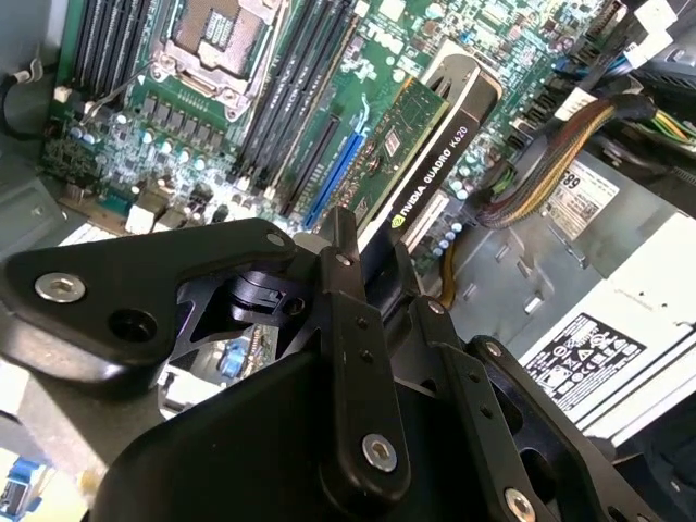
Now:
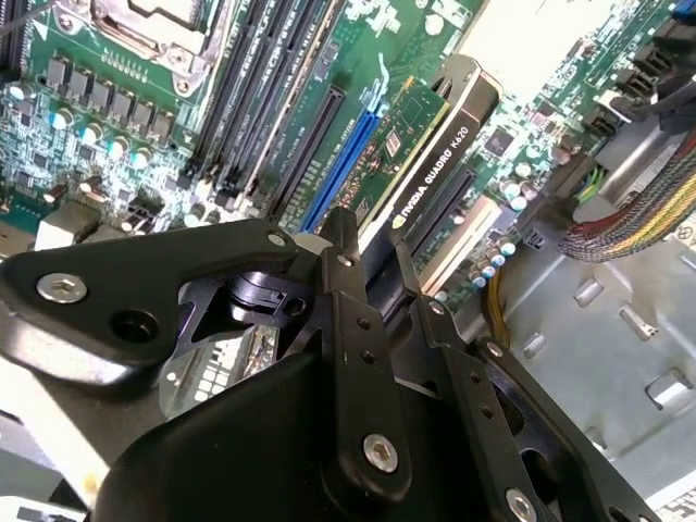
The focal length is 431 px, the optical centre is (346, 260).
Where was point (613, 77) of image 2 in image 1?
[521, 109]
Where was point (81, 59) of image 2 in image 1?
[164, 97]
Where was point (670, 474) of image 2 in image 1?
[528, 349]
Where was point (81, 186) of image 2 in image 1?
[157, 181]
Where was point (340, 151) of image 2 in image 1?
[337, 158]
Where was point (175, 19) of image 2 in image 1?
[229, 72]
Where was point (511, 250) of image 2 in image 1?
[459, 228]
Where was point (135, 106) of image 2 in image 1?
[198, 127]
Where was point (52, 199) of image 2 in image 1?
[138, 190]
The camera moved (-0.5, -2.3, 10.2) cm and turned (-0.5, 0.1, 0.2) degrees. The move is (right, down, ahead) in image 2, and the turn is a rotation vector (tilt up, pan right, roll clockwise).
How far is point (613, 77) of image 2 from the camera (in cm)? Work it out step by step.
Same point in image 1: (521, 109)
Lens distortion: small
Corrected for the turn = (521, 109) rotated by (0.5, -0.1, -0.2) degrees = (520, 104)
Parallax in x = 520 - 613 = -93 px
Pixels from centre = 520 - 346 = 174 px
Depth = (focal length * move right - pixels from centre * move ahead) / parallax = (431 * (-0.5) - 174 * 10.2) / (-93) = (-215.5 - 1774.8) / (-93) = -1990.3 / (-93) = 21.4 cm
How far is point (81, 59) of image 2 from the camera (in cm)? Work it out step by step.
Same point in image 1: (164, 97)
Lens distortion: small
Corrected for the turn = (164, 97) rotated by (0.5, -0.1, -0.2) degrees = (162, 93)
Parallax in x = 162 - 81 = 81 px
Pixels from centre = 162 - 346 = -184 px
Depth = (focal length * move right - pixels from centre * move ahead) / parallax = (431 * (-0.5) - (-184) * 10.2) / 81 = (-215.5 - (-1876.8)) / 81 = 1661.3 / 81 = 20.5 cm
